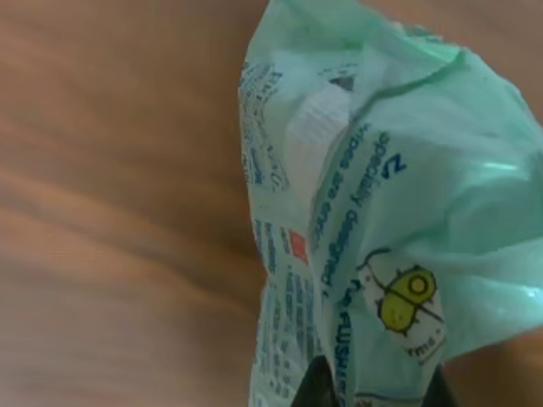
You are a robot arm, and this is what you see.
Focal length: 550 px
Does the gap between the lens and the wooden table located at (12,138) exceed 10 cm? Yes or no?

yes

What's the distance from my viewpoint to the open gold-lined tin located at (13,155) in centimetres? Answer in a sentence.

This image doesn't seem to have an open gold-lined tin in it.

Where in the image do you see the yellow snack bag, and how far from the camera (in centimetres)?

No yellow snack bag in view, so I can't say.

